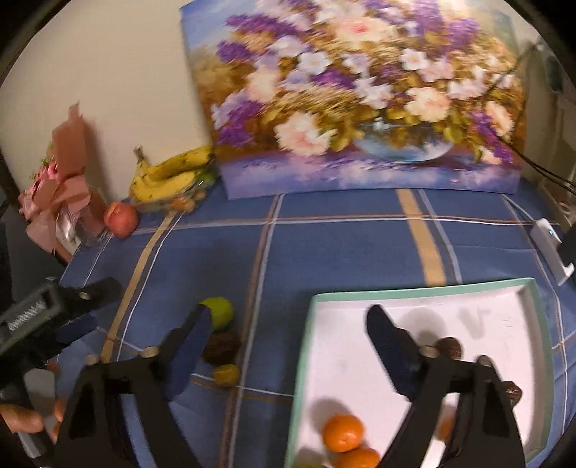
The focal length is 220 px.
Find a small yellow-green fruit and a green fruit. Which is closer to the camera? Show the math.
Small yellow-green fruit: pixel (226, 376), depth ≈ 18.0 cm
Green fruit: pixel (220, 307), depth ≈ 21.9 cm
Compare the depths: 18.0 < 21.9
Answer: small yellow-green fruit
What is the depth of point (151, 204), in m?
0.380
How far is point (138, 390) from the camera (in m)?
0.048
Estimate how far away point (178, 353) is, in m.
0.069
